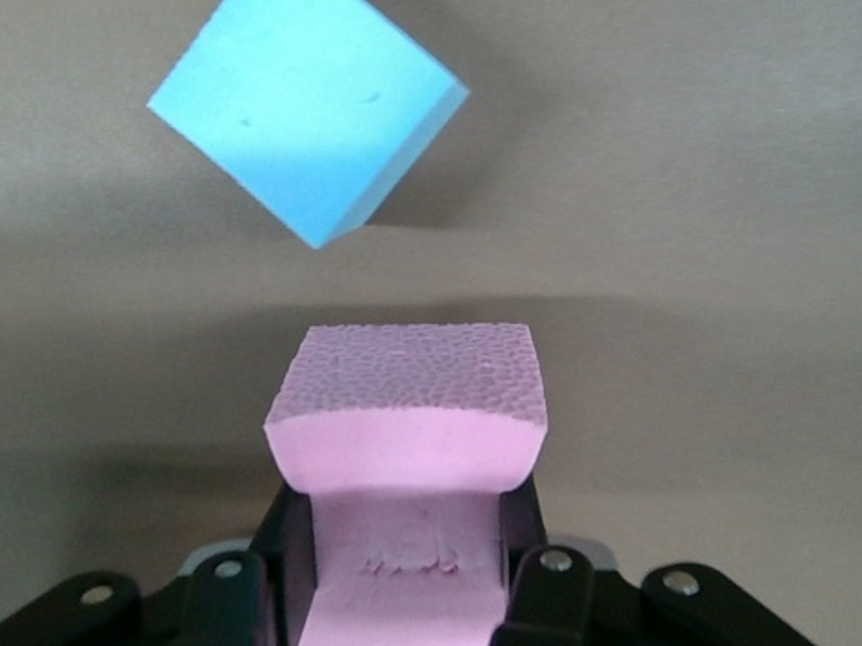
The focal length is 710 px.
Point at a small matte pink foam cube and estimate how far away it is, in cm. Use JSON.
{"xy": [433, 408], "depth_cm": 14.2}
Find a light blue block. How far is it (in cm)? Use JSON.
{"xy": [299, 88], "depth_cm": 18.6}
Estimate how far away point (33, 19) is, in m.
0.250
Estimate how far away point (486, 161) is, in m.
0.243
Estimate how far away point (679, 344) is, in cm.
24.5
